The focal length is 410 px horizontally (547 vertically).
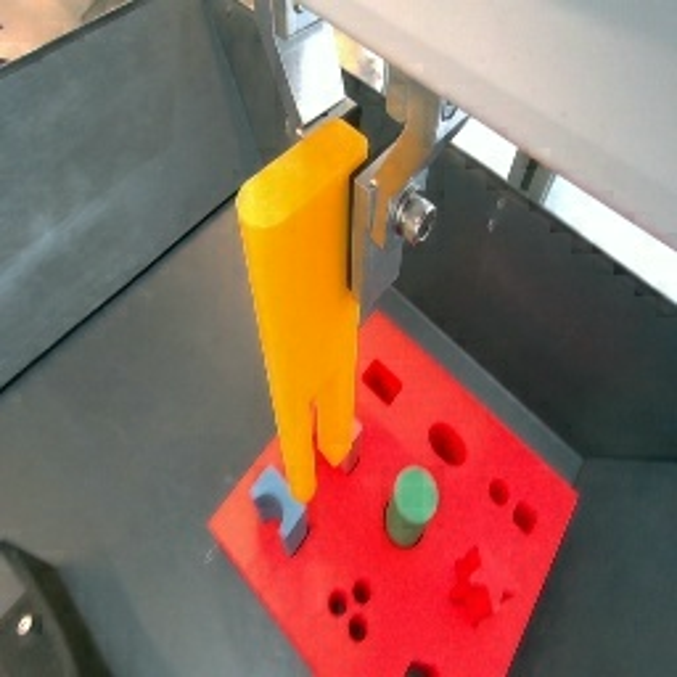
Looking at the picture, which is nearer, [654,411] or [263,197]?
[263,197]

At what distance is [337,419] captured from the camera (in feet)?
0.695

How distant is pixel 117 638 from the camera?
13.80 inches

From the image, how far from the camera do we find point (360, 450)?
1.229 ft

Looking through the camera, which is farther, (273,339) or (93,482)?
(93,482)

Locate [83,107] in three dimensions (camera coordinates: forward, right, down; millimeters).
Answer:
(480, -291, -204)

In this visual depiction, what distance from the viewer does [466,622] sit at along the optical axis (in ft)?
1.040

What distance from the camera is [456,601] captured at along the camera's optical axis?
32.2cm

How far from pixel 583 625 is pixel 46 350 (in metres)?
0.564

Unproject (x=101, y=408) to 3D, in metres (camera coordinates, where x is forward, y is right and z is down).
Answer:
(0.441, -0.246, 0.057)

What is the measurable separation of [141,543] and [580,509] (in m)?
0.417

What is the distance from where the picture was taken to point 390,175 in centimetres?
11.4

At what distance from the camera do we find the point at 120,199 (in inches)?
19.72

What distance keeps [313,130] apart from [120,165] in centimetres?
46.4

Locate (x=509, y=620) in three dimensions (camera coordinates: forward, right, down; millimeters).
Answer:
(319, 139, 165)

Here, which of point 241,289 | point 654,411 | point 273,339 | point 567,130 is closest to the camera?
point 567,130

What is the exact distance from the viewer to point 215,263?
529 millimetres

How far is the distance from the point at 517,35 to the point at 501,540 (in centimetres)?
34.4

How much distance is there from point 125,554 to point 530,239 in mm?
440

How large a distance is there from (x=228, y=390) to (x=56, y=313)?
0.211 metres

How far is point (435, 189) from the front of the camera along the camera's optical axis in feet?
1.444

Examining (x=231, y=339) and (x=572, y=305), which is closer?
(x=572, y=305)

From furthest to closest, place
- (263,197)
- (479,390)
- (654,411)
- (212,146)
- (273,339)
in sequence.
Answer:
(212,146) > (479,390) > (654,411) > (273,339) > (263,197)
